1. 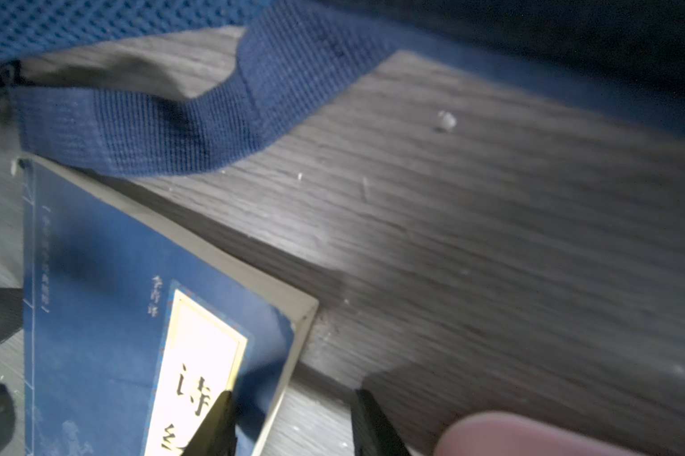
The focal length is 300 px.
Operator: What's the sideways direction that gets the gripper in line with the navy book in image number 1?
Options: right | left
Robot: left
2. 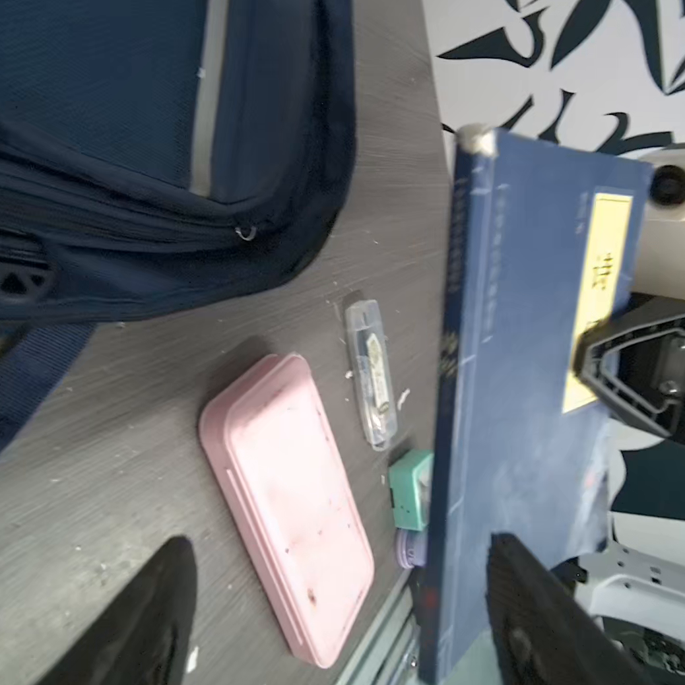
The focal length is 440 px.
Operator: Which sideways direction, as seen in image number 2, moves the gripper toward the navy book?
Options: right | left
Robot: right
